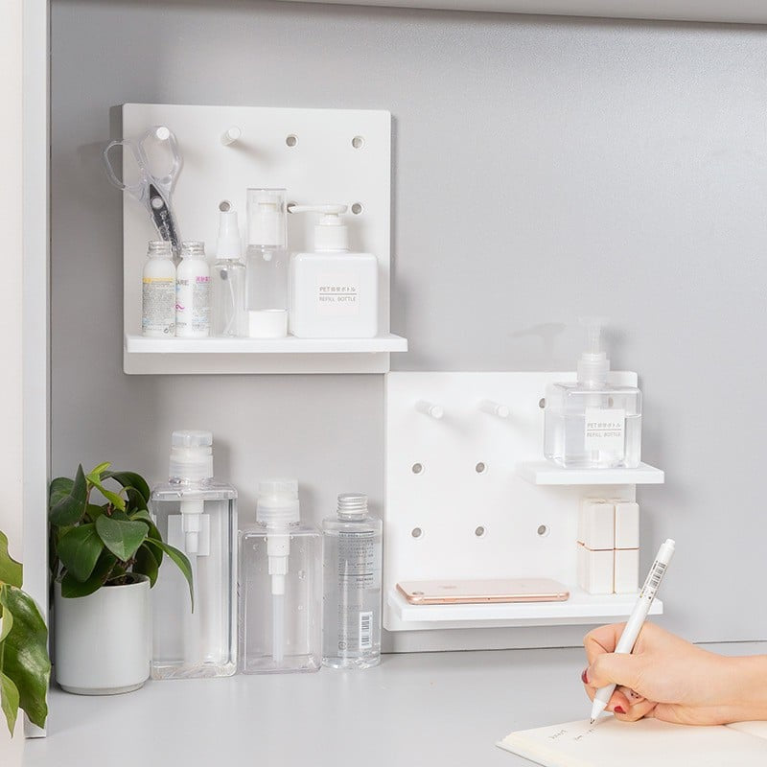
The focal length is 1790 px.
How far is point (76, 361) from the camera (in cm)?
146.3
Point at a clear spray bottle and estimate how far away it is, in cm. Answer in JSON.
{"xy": [279, 585], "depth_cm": 145.5}
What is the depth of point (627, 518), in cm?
150.9
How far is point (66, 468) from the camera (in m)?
1.468
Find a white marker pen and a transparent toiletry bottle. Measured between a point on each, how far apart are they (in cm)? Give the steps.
White marker pen: pixel (636, 620), depth ≈ 133.7 cm
Transparent toiletry bottle: pixel (209, 560), depth ≈ 144.6 cm
Difference in the image plane ≈ 33.1 cm
Depth difference = 144.6 - 133.7 = 10.9 cm
Total distance = √(difference in the image plane² + depth difference²) = √(33.1² + 10.9²) = 34.8 cm
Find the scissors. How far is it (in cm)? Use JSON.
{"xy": [152, 182], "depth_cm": 144.8}
